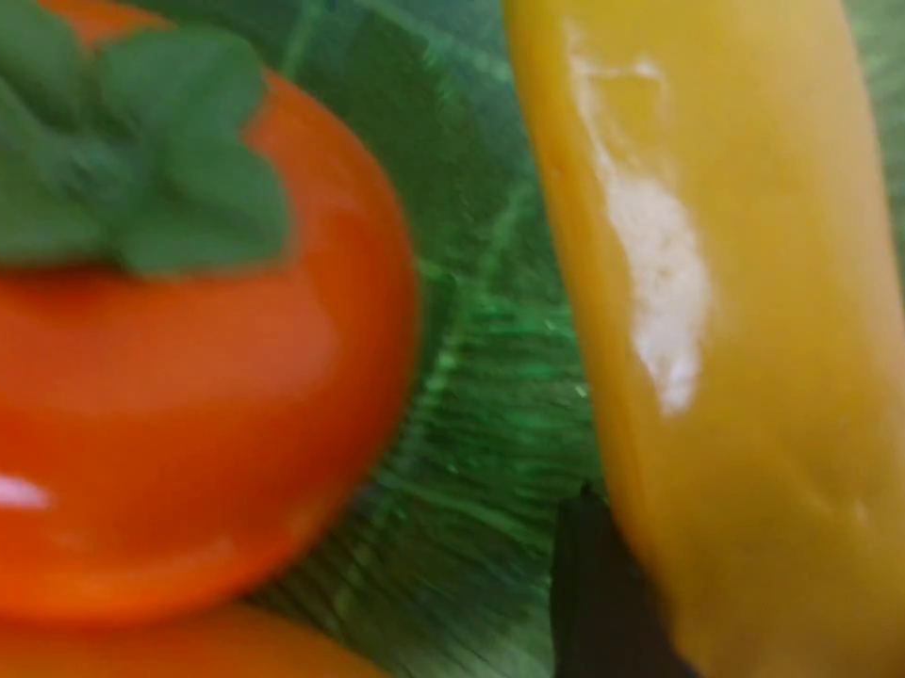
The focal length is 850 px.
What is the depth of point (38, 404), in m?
0.078
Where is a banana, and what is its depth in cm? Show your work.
Position in the image: (746, 282)
Edges: (585, 361), (902, 305)
Apparent size = sqrt((902 - 585)^2 + (361 - 305)^2) = 322 px
Actual size ≈ 3.2 cm
Depth = focal length * actual size / apparent size = 850 * 3.2 / 322 = 8.4 cm
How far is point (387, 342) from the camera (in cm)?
9.6
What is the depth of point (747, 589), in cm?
8.9
